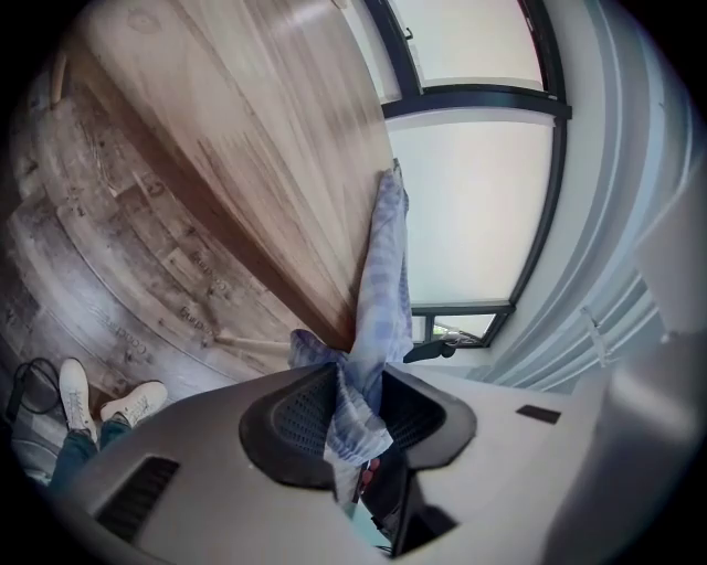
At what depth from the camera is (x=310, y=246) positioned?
0.080 meters

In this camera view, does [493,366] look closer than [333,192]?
No

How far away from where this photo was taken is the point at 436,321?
6.780 feet

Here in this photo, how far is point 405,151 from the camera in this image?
2.638 feet

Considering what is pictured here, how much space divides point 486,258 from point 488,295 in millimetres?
495

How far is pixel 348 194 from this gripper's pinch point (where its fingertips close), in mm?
133

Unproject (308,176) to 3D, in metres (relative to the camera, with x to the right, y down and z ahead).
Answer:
(-0.025, -0.057, 0.078)

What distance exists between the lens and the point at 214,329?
589mm

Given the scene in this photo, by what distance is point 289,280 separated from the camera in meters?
0.069

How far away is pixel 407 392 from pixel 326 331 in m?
0.064

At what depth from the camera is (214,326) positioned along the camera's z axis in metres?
0.590

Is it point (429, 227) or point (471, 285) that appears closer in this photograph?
point (429, 227)

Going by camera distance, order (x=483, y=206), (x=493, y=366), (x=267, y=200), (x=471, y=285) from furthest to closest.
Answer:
(x=493, y=366) → (x=471, y=285) → (x=483, y=206) → (x=267, y=200)

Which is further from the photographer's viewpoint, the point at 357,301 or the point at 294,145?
the point at 357,301

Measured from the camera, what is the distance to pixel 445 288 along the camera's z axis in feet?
4.970

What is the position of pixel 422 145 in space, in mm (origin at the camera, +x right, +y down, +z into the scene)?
(384, -784, 752)

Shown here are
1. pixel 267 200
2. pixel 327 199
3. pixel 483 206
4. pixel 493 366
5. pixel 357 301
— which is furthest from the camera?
pixel 493 366

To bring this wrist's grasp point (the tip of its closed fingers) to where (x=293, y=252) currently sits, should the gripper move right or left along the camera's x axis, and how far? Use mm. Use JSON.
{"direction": "left", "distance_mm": 35}

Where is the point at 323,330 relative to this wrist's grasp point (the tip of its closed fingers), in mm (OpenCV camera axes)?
(-30, -20, 0)

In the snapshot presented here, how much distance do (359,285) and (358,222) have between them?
0.055 metres

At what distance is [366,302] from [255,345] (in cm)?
51.8

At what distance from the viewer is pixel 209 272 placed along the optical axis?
575mm

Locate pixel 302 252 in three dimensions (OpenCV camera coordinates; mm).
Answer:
(-24, -14, 74)

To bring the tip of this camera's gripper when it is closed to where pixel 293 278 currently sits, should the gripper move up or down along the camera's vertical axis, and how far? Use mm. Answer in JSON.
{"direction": "up", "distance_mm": 55}

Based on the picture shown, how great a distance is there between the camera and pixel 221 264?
627 millimetres

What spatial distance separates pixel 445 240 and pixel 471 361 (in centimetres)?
195.5
